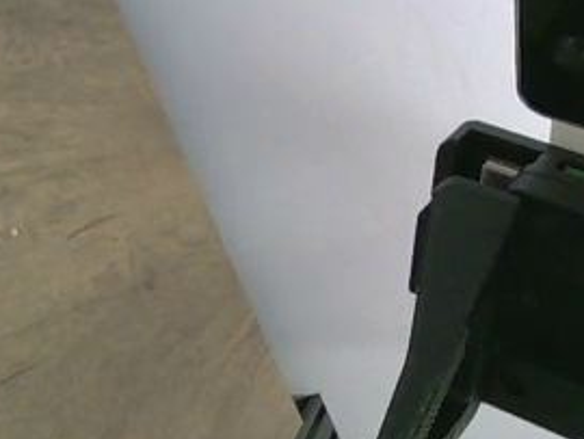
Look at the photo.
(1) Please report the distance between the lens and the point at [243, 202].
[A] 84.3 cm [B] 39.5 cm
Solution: A
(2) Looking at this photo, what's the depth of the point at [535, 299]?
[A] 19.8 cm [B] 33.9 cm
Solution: A
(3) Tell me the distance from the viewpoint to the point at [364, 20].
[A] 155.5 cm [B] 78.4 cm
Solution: B
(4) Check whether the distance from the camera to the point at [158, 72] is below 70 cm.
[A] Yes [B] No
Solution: B
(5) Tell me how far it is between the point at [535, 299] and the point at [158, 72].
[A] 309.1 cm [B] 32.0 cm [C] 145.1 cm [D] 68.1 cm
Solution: D
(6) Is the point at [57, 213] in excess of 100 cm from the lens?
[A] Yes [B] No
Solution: B
